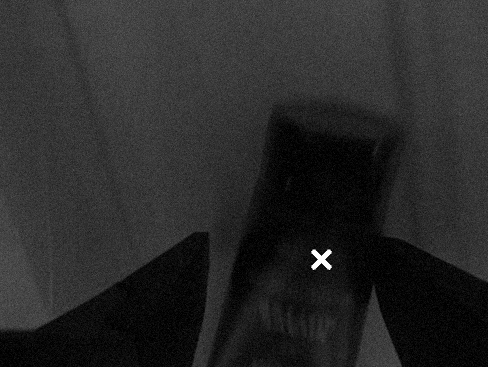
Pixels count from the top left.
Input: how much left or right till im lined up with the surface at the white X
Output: 0.4 cm right.
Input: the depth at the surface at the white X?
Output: 8.5 cm.
